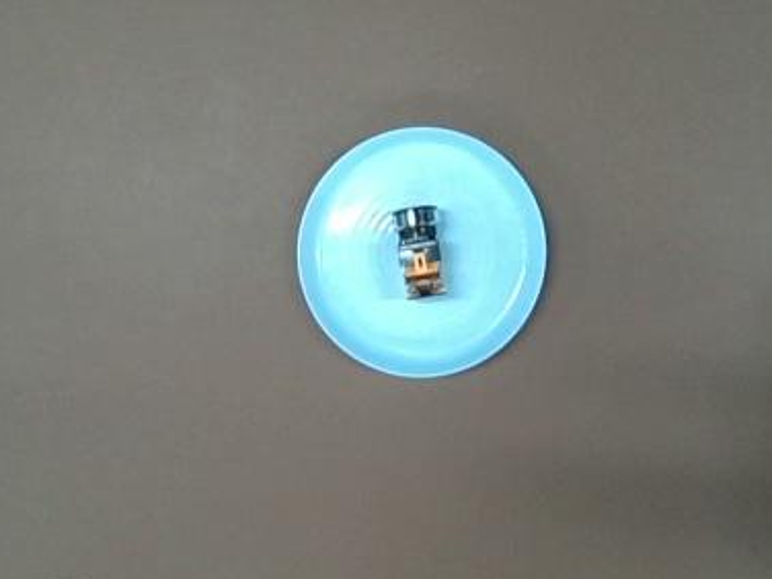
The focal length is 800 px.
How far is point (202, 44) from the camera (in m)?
0.617
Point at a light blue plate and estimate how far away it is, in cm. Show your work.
Position in the image: (446, 171)
Endpoints: (421, 128), (421, 376)
Size in the image = 376 − 128 = 248 px
True size ≈ 18.6 cm
Distance = focal length × true size ÷ size in the image = 800 × 18.6 ÷ 248 = 60.0 cm
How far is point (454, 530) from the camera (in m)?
0.626
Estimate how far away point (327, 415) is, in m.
0.630
